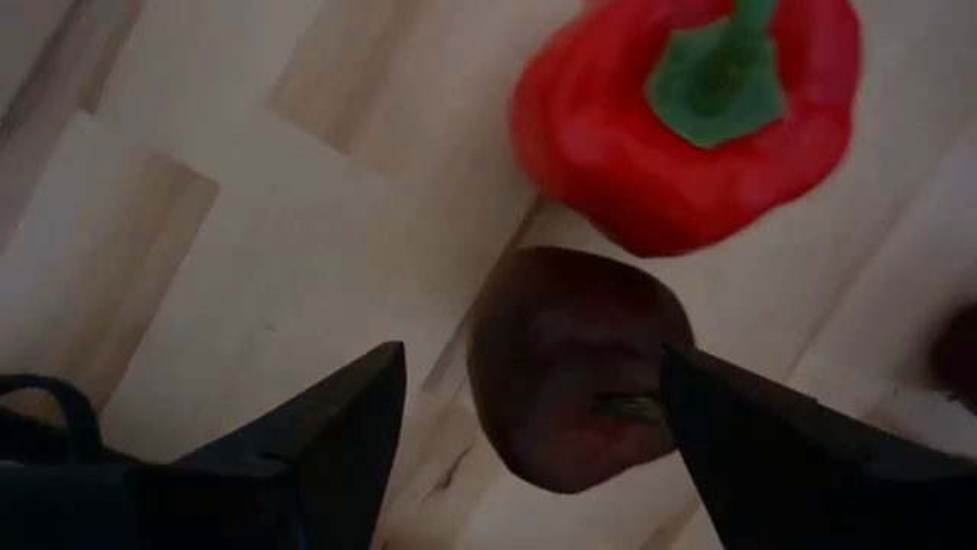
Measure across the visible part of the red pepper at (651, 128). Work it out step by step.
Physical size ≈ 7.6 cm
Edges: (512, 128), (849, 128)
Apparent size = 849 - 512 = 337 px
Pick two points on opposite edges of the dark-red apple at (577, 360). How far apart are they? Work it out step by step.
Physical size ≈ 5.9 cm
Edges: (553, 490), (597, 257)
Apparent size = sqrt((597 - 553)^2 + (490 - 257)^2) = 237 px
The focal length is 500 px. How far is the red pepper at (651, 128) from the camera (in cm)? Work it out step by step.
Depth = focal length * physical size / apparent size = 500 * 7.6 / 337 = 11.3 cm
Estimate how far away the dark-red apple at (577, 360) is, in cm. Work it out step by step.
Depth = focal length * physical size / apparent size = 500 * 5.9 / 237 = 12.4 cm
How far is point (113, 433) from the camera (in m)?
0.173
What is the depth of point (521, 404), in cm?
11.6
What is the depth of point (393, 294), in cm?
17.9
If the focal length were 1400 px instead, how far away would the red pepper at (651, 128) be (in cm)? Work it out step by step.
Depth = focal length * physical size / apparent size = 1400 * 7.6 / 337 = 31.6 cm
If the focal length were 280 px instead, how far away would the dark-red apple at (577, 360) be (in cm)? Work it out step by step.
Depth = focal length * physical size / apparent size = 280 * 5.9 / 237 = 7.0 cm
